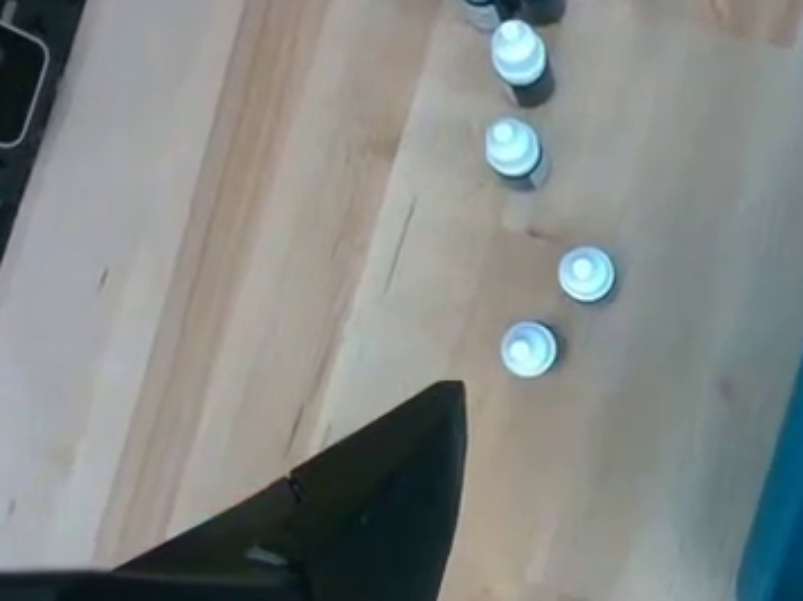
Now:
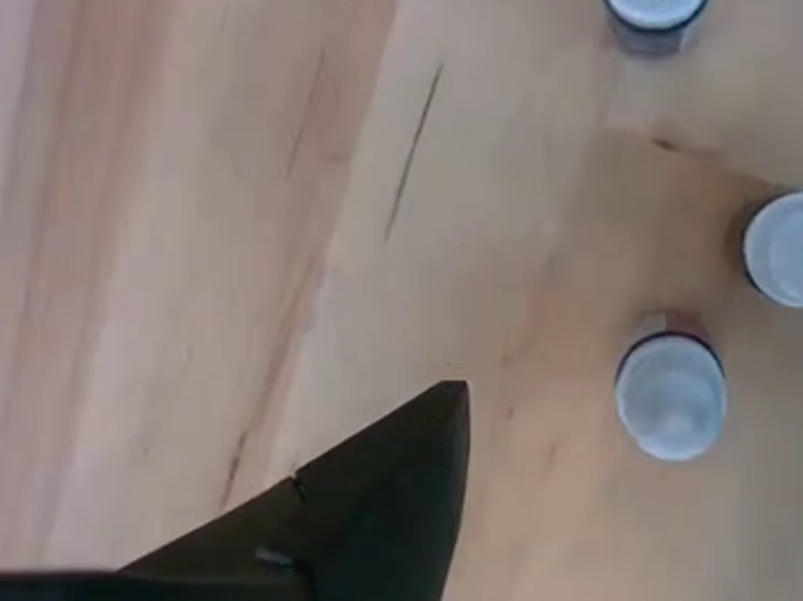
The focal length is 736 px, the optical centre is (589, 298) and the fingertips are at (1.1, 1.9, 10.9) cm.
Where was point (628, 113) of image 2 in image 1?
[513, 219]
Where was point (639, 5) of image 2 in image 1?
[504, 167]
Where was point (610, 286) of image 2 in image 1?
[507, 312]
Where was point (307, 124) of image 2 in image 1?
[343, 231]
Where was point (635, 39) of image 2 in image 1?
[510, 182]
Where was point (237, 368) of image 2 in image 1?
[300, 367]
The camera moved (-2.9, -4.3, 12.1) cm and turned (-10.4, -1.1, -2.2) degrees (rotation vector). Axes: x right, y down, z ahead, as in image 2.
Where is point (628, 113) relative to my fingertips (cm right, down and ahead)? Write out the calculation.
In image 1: (513, 219)
Lens distortion: small
With the camera's turn undone = (513, 219) rotated by (10.4, 1.1, 2.2) degrees = (531, 77)
Disparity in x = 531 - 628 = -97 px
Pixels from centre = 531 - 589 = -58 px
Depth = (focal length × move right - pixels from centre × move ahead) / disparity = (736 × (-2.9) - (-58) × 12.1) / (-97) = (-2134.4 - (-701.8)) / (-97) = -1432.6 / (-97) = 14.8 cm
Right of the camera = (x - centre x) × depth / focal length = (628 - 589) × 14.8 / 736 = 0.8 cm
Down from the camera = (y - centre y) × depth / focal length = (113 - 298) × 14.8 / 736 = -3.7 cm
From the fingertips = (right, down, depth) - fingertips = (0.8, -3.7, 14.8) - (1.1, 1.9, 10.9) = (-0.3, -5.6, 3.9) cm
Would closing now pinch that exact spot? no
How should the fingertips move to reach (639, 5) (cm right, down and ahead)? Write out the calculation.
In image 1: (504, 167)
Lens distortion: small
With the camera's turn undone = (504, 167) rotated by (10.4, 1.1, 2.2) degrees = (522, 20)
Disparity in x = 522 - 639 = -117 px
Pixels from centre = 522 - 589 = -67 px
Depth = (focal length × move right - pixels from centre × move ahead) / disparity = (736 × (-2.9) - (-67) × 12.1) / (-117) = (-2134.4 - (-810.7)) / (-117) = -1323.7 / (-117) = 11.3 cm
Right of the camera = (x - centre x) × depth / focal length = (639 - 589) × 11.3 / 736 = 0.8 cm
Down from the camera = (y - centre y) × depth / focal length = (5 - 298) × 11.3 / 736 = -4.5 cm
From the fingertips = (right, down, depth) - fingertips = (0.8, -4.5, 11.3) - (1.1, 1.9, 10.9) = (-0.3, -6.4, 0.4) cm
Would closing now pinch that exact spot? no
